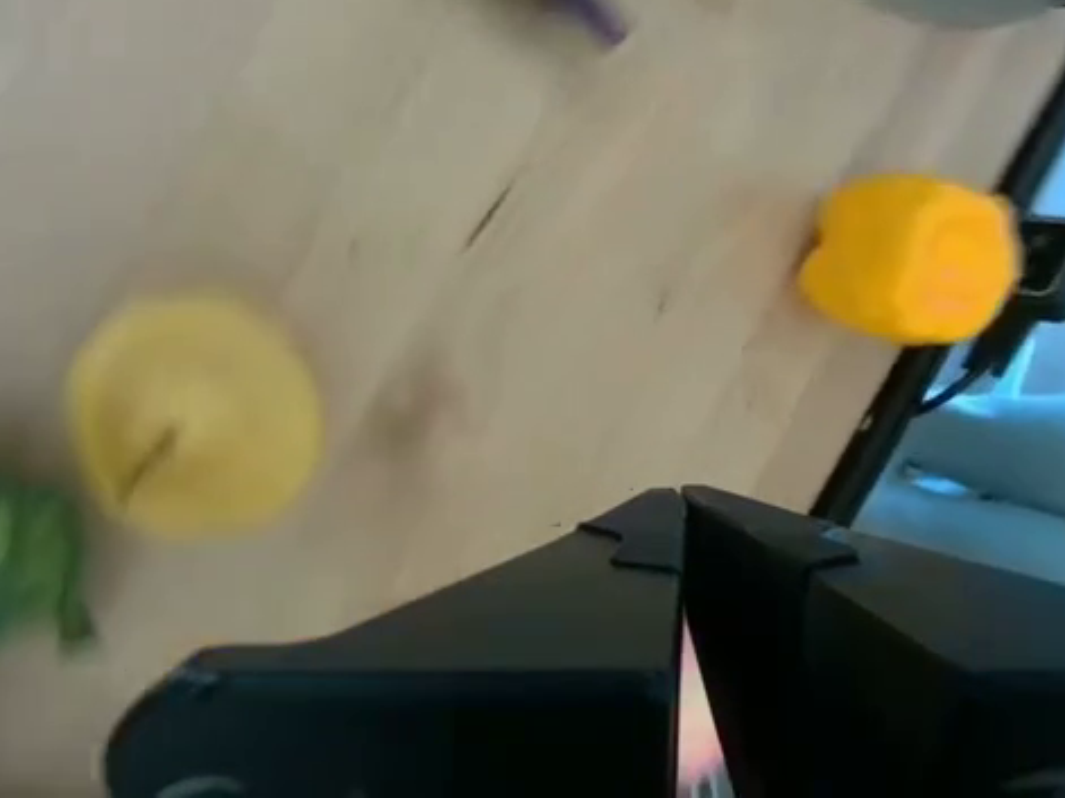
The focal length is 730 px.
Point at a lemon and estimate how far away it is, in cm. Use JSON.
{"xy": [191, 414], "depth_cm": 20.4}
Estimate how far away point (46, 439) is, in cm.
24.3
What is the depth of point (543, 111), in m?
0.292
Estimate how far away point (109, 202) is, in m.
0.236
